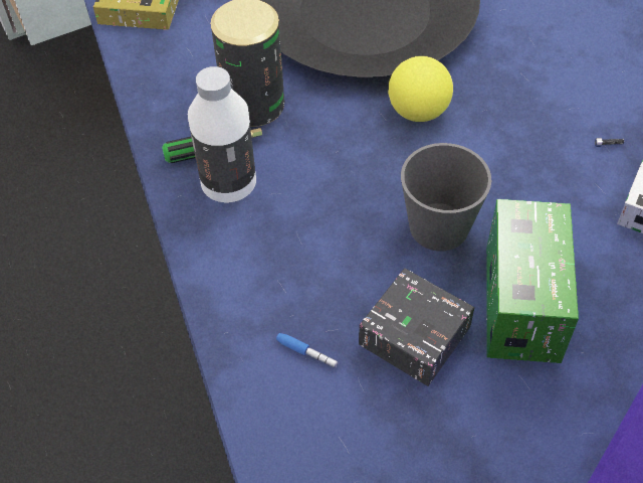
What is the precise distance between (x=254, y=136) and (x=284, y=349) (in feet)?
0.809

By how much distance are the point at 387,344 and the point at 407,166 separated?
16.9 centimetres

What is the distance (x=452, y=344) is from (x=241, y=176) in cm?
26.2

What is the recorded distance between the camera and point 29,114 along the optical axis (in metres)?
2.135

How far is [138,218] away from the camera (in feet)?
6.420

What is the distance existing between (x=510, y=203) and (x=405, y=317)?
13.8cm

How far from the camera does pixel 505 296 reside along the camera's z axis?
778mm

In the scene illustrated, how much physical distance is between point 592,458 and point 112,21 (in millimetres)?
704

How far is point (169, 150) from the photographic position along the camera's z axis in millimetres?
952

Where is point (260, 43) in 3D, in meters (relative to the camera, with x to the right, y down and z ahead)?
(-0.058, -0.189, 0.902)

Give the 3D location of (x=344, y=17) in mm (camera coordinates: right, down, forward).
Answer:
(26, -257, 1087)

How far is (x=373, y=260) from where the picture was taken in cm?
89.4

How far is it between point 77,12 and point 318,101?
1.156 meters

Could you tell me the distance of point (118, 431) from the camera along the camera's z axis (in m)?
1.682

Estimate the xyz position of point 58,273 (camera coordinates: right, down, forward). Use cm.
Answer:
(-52.2, 6.3, 188.2)

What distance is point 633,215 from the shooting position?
0.893 m

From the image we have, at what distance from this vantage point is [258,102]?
96.2cm

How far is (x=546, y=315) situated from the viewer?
0.766 m
